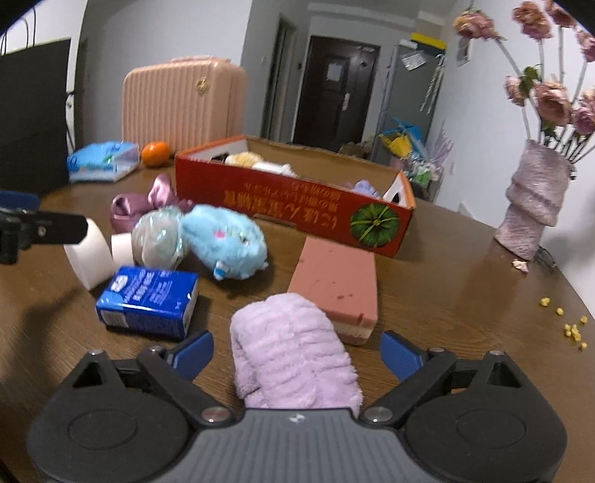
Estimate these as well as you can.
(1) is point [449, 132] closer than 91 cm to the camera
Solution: no
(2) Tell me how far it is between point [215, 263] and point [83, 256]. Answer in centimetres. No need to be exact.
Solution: 12 cm
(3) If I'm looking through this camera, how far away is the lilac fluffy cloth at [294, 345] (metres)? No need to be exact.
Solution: Depth: 0.12 m.
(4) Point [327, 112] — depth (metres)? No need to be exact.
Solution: The depth is 4.15 m.
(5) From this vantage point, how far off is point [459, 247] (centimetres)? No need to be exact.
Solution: I'd estimate 41 cm.
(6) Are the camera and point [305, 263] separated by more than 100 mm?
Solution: yes
